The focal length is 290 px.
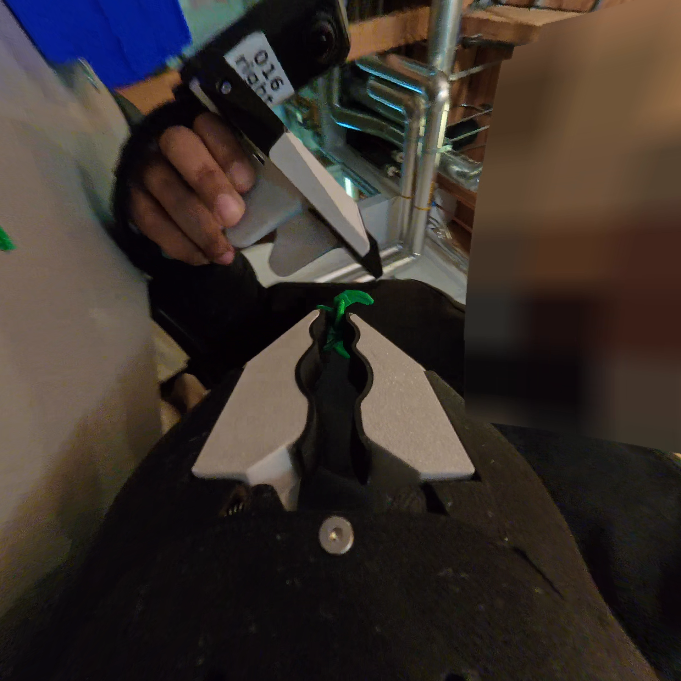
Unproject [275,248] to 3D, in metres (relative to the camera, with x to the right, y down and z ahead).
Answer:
(-0.043, -0.061, 0.188)

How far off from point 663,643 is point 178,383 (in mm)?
348

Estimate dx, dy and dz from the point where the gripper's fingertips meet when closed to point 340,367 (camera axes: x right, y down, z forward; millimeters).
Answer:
(0, 41, 120)

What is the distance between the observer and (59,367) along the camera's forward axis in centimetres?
9.5

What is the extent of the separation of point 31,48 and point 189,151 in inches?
6.54

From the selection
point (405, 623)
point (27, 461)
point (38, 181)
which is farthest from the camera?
point (38, 181)

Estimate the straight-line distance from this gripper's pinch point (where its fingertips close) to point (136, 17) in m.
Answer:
0.26

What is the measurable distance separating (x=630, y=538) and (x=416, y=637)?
270 mm

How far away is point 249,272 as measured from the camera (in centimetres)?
32.6

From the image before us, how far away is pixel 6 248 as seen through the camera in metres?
0.09

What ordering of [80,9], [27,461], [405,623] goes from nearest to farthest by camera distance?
[405,623] → [27,461] → [80,9]

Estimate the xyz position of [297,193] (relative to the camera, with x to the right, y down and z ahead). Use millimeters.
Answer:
(-21, -70, 136)

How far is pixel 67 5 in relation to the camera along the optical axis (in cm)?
19.0

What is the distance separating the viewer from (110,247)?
6.78 inches

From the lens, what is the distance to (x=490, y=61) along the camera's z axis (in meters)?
2.54

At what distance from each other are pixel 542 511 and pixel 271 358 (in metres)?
0.08

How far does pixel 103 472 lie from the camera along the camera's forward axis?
0.09 meters

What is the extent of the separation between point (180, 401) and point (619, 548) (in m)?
0.32

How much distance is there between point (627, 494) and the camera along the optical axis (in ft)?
0.72

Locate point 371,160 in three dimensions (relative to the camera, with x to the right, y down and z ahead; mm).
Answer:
(396, -2326, 3692)

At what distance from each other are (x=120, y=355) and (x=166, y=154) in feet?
0.37

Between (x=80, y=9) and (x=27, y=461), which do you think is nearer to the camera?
(x=27, y=461)

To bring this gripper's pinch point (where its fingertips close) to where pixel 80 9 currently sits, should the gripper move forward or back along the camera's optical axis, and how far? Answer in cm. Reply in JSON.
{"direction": "forward", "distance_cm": 4.1}

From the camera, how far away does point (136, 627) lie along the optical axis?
0.04m

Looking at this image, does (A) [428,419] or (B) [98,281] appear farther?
(B) [98,281]

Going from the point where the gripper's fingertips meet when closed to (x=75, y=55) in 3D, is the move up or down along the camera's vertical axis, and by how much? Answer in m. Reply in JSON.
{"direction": "up", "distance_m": 0.193}

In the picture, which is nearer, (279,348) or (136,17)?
(279,348)
